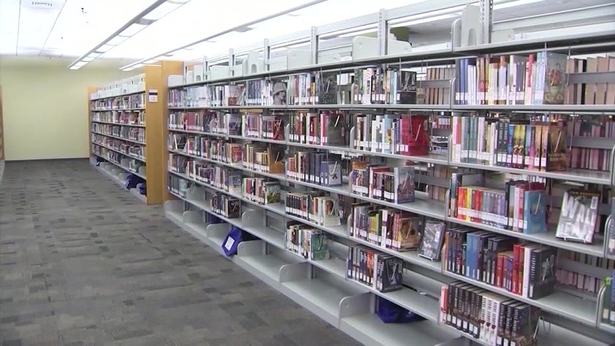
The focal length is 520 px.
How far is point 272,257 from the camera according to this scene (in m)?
5.70

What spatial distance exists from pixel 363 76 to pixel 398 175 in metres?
0.81

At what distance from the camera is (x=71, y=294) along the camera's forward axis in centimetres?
483

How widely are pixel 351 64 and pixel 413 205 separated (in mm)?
1225

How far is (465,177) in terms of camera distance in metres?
3.29

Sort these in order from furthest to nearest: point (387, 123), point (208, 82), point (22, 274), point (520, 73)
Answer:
point (208, 82) > point (22, 274) > point (387, 123) > point (520, 73)

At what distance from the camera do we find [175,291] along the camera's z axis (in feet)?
16.2

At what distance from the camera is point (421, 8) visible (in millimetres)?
3492

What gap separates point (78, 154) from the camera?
17.9 meters

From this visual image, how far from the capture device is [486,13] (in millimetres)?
3141

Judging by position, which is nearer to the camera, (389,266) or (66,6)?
(389,266)

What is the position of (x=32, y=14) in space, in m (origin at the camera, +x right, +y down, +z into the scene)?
(-4.67, -2.69, 8.84)

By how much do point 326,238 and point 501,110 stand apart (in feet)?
6.93

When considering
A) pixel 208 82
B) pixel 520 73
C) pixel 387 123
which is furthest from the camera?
pixel 208 82

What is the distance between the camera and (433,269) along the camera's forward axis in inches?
135

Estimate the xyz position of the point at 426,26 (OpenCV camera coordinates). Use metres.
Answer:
(2.26, -2.77, 9.87)

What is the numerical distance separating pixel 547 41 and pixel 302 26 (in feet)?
25.7

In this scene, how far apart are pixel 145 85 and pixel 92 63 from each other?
8.96 metres

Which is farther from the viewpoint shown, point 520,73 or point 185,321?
point 185,321

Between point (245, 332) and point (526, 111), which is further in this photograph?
point (245, 332)

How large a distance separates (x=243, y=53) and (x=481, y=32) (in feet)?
12.4

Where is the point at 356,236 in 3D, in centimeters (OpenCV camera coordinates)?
(38, 50, 411)

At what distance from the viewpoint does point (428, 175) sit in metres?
3.95
